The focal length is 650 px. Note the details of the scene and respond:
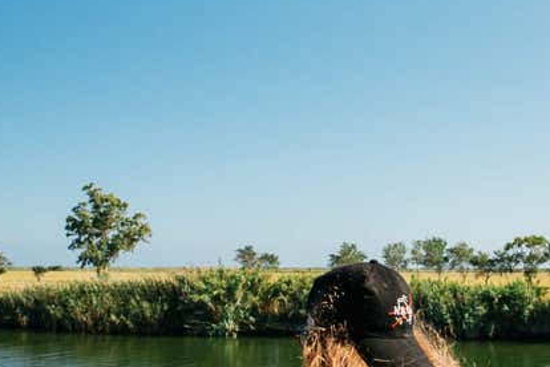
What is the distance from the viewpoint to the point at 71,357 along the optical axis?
18.9 metres

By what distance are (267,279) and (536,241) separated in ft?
131

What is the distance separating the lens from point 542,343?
19.8 metres

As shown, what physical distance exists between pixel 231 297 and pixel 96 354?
5956 millimetres

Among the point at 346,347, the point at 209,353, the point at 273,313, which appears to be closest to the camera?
the point at 346,347

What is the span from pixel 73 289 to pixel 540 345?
17901 mm

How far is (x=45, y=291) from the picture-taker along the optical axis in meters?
27.1

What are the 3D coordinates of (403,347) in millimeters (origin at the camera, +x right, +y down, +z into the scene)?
(234, 299, 1148)

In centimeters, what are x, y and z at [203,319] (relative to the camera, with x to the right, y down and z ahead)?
(-265, 515, 2440)

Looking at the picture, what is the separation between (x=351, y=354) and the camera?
3.70ft

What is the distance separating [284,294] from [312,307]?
23.2m

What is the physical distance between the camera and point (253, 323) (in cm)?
2392

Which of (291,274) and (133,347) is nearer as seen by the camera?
(133,347)

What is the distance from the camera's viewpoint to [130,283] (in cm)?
2610

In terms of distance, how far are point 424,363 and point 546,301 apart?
2181cm

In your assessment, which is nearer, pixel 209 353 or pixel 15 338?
pixel 209 353

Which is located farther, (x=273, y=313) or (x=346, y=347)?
(x=273, y=313)

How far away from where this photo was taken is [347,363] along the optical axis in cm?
111

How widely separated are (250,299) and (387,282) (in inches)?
918

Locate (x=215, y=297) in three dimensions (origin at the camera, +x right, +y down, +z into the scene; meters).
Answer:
(-2.18, 4.27, 24.24)

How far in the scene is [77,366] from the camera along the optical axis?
56.1ft

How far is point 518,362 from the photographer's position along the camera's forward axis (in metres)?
16.3

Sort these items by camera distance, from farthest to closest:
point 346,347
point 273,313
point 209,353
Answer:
1. point 273,313
2. point 209,353
3. point 346,347
